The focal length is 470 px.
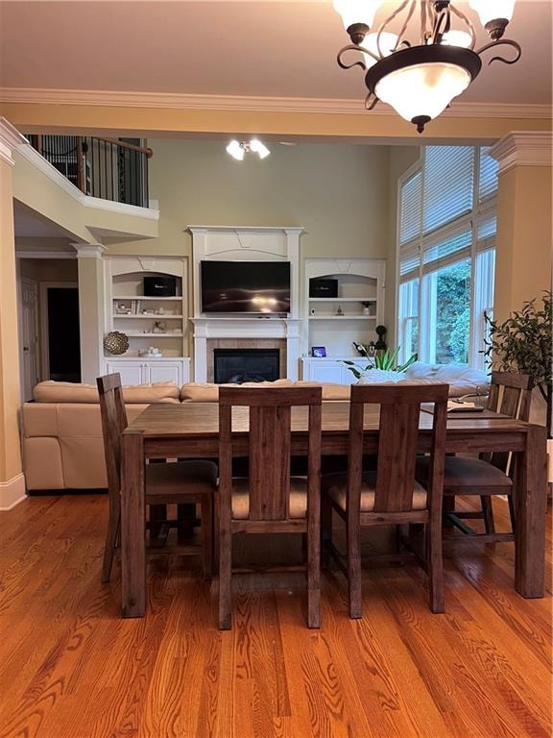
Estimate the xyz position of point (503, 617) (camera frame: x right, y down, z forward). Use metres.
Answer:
(1.00, 1.09, 2.09)

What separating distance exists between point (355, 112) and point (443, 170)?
115 inches

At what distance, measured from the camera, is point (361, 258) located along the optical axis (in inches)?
320

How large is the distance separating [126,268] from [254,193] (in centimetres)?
247

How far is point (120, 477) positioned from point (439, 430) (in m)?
1.44

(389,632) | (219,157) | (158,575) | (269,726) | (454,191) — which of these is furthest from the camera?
(219,157)

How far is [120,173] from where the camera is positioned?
761 cm

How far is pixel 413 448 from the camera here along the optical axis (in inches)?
79.7

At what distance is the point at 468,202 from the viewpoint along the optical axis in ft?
17.3

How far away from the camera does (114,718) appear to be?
5.01 feet

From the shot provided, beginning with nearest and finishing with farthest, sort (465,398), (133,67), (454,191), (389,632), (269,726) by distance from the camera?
1. (269,726)
2. (389,632)
3. (133,67)
4. (465,398)
5. (454,191)

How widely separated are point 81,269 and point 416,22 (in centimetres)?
592

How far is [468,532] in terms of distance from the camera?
272cm

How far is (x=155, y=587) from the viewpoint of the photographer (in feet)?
7.66

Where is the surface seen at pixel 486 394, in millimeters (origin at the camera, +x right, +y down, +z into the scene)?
(1708, 207, 3861)

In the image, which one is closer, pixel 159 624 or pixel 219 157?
pixel 159 624

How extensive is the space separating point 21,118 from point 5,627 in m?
3.20

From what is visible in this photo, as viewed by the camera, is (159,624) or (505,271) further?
(505,271)

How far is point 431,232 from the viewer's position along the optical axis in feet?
20.7

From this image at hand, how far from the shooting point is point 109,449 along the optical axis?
2.32 m

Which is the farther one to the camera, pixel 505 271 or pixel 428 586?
pixel 505 271

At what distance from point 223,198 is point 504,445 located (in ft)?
22.2

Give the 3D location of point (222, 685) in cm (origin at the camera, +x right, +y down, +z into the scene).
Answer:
(-19, 111, 167)
